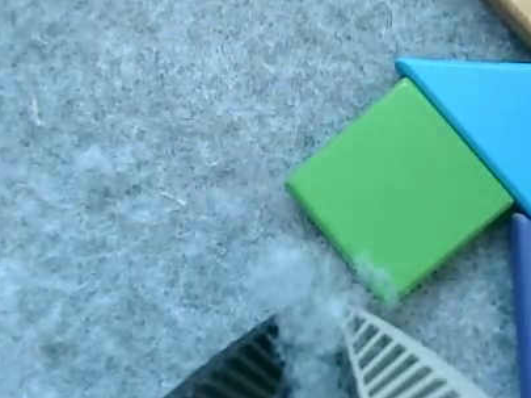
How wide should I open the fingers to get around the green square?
Something like 3.4cm.
